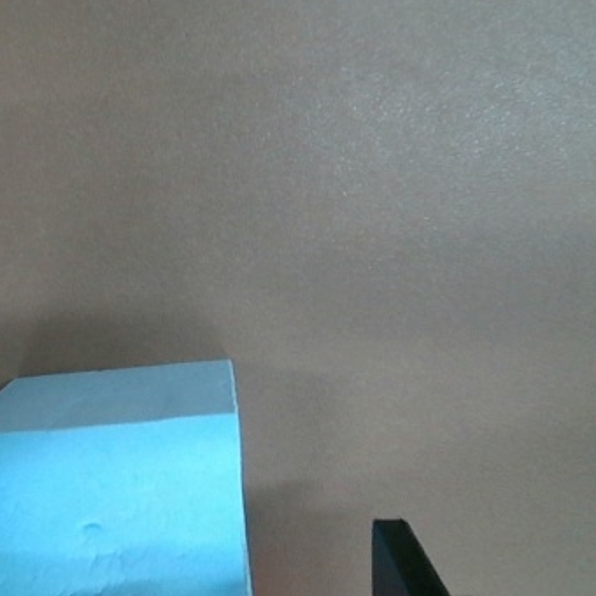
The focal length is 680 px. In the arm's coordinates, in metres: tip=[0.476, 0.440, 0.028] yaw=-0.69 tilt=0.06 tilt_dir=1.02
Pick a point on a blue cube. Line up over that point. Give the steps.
Blue cube: at (100, 537)
Going straight down, the gripper lands at: (173, 533)
Gap right in the image: about -0.013 m
Gap up in the image: about 0.013 m
Image right, in the arm's axes = (cos(yaw), sin(yaw)) = (cos(-0.69), sin(-0.69)) = (0.771, -0.637)
Image up, in the arm's axes = (-sin(yaw), cos(yaw)) = (0.637, 0.771)
Move = gap right * image right + gap up * image up = -0.013 * (0.771, -0.637) + 0.013 * (0.637, 0.771) = (-0.002, 0.018) m
Goal = tip + move = (0.476, 0.440) + (-0.002, 0.018) = (0.474, 0.458) m
Distance to move = sqrt((-0.002)^2 + 0.018^2) = 0.018 m
Lined up before moving (within 0.02 m)? 0.018 < 0.02, so yes
